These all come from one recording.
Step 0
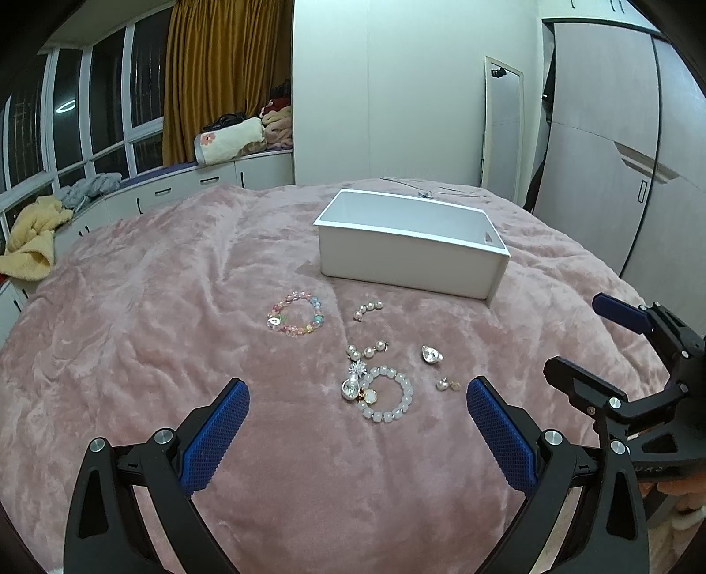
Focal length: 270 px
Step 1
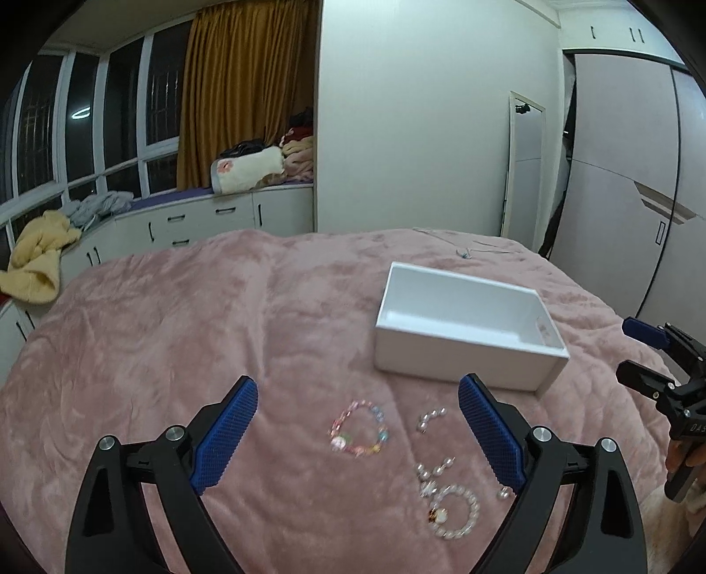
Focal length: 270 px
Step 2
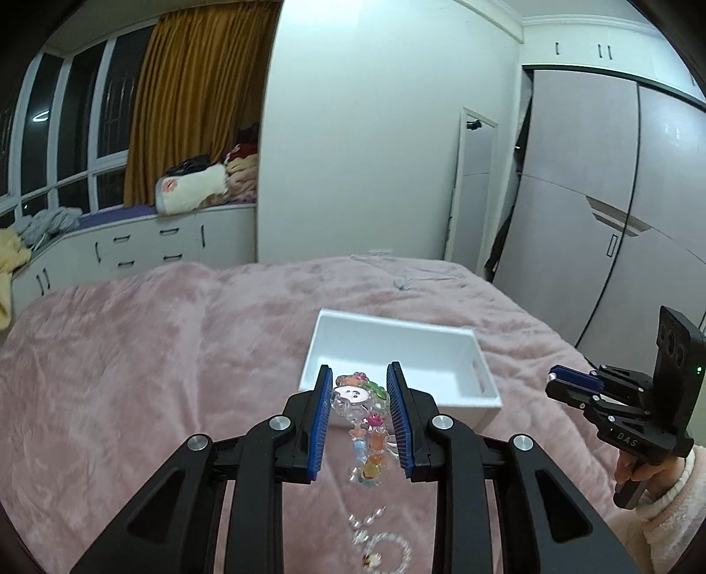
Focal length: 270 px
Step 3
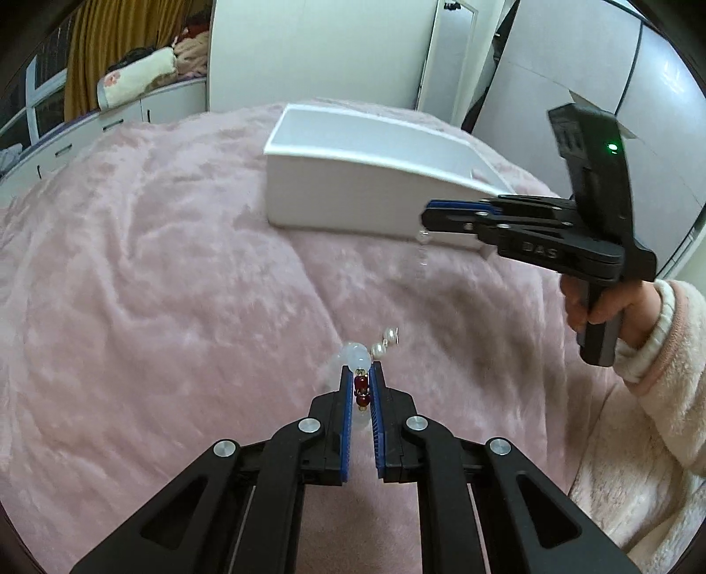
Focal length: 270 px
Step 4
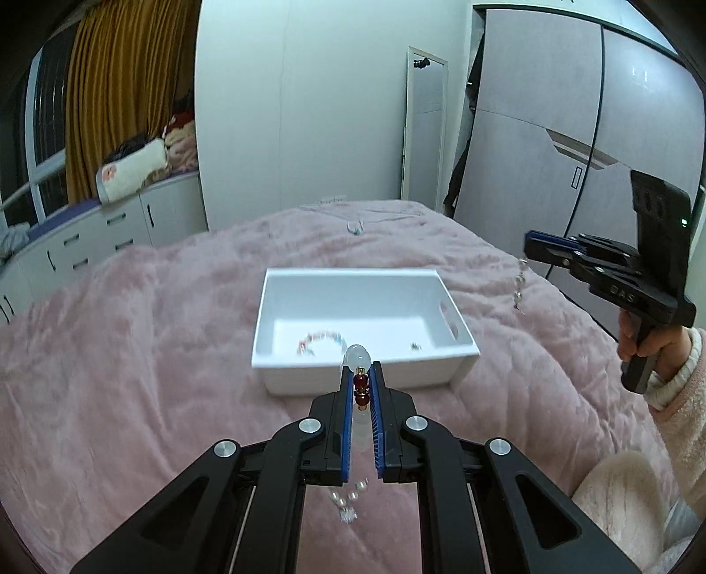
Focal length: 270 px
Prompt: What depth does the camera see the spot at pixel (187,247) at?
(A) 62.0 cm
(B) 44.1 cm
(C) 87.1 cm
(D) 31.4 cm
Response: A

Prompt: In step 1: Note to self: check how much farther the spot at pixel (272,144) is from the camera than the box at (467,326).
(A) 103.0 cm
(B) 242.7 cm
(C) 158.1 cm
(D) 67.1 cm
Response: A

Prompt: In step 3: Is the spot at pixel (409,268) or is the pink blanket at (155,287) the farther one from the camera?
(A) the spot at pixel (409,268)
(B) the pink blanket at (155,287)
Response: A

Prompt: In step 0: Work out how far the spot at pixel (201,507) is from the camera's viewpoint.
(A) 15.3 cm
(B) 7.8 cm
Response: A

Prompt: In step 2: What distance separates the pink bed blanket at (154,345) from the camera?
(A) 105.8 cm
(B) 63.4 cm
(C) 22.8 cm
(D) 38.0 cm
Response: D

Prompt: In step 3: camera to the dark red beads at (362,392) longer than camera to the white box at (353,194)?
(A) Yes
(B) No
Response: B

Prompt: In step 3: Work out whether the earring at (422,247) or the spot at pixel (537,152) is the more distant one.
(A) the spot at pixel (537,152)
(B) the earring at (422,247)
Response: A

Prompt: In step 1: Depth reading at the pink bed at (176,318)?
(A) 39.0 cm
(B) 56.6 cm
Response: A

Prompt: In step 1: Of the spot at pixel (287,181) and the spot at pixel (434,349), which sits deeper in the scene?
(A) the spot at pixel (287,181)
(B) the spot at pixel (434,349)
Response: A

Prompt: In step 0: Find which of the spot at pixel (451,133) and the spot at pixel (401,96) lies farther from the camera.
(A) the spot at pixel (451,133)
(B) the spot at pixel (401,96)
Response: A

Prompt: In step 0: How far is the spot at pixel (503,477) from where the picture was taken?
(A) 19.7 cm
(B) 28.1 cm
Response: A

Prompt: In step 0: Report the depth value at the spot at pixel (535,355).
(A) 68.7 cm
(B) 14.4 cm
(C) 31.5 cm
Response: C

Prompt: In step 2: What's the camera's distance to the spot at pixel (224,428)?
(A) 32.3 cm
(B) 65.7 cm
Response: A

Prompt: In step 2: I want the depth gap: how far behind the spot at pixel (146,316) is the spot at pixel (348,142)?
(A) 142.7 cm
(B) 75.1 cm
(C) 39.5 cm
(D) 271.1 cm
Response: B

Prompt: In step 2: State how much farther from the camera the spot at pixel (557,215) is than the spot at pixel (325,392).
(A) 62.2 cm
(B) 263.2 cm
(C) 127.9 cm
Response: C

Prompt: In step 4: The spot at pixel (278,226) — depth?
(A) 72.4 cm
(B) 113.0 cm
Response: A

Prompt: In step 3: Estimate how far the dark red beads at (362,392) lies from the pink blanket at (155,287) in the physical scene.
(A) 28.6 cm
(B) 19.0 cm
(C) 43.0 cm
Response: B

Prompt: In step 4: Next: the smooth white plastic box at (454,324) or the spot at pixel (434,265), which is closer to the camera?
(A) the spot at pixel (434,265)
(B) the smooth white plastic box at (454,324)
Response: B

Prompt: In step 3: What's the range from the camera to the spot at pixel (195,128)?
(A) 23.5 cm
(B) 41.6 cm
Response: B

